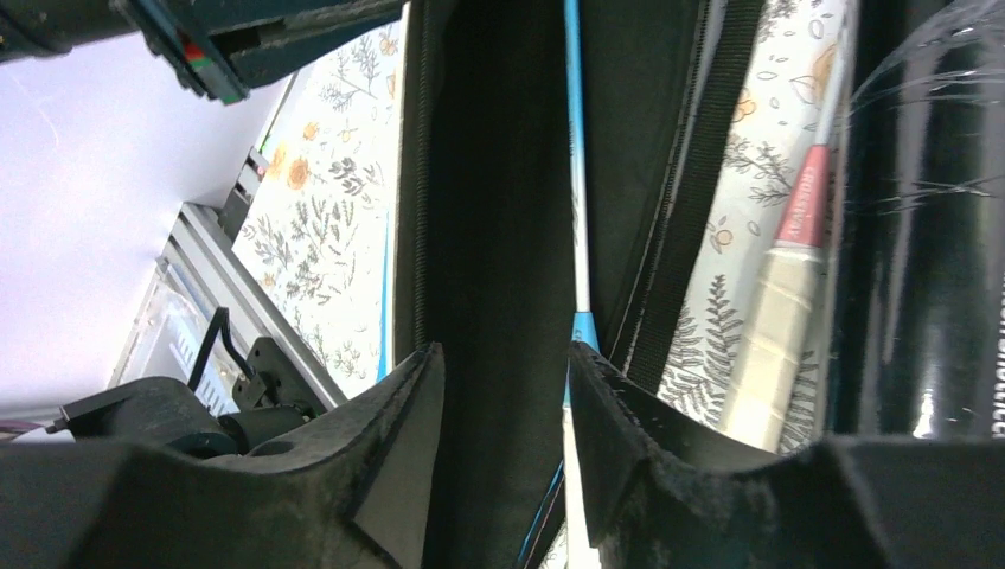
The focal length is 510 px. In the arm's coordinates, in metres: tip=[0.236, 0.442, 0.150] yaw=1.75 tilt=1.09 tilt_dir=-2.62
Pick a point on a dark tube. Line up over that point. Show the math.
Dark tube: pixel (915, 373)
Spot straight below the gripper: (652, 351)
Error right in the picture ≈ 0.103 m
Error up in the picture ≈ -0.008 m
Picture right, in the arm's axes = (cos(yaw), sin(yaw)) = (cos(1.75), sin(1.75)) = (-0.178, 0.984)
Picture up, in the arm's axes = (-sin(yaw), cos(yaw)) = (-0.984, -0.178)
Move = error right × picture right + error up × picture up = 0.103 × (-0.178, 0.984) + (-0.008) × (-0.984, -0.178) = (-0.010, 0.103) m
Target = tip + move = (0.236, 0.442) + (-0.010, 0.103) = (0.226, 0.545) m
Distance to move = √((-0.010)² + 0.103²) = 0.103 m
Lined up already (within 0.02 m)? 0.103 ≥ 0.02, so no
